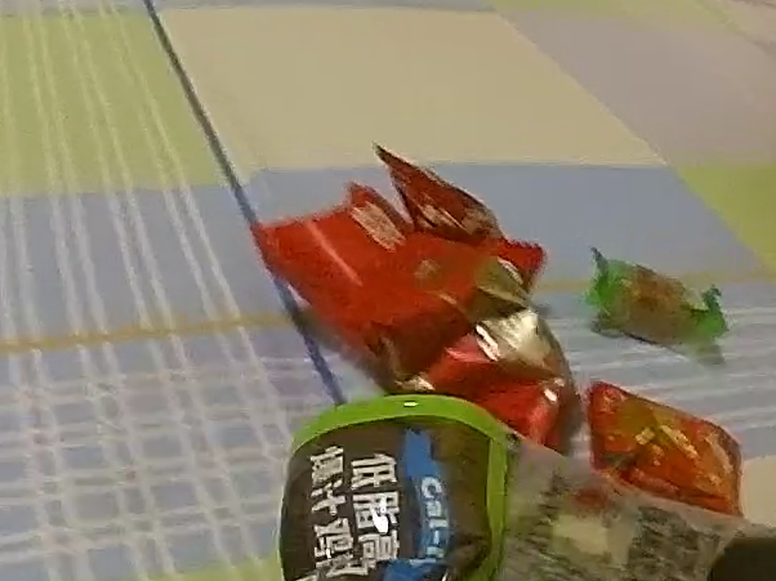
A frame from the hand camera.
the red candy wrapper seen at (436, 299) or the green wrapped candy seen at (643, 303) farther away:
The green wrapped candy
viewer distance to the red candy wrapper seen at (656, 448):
218mm
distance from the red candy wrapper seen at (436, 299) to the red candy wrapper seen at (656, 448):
62mm
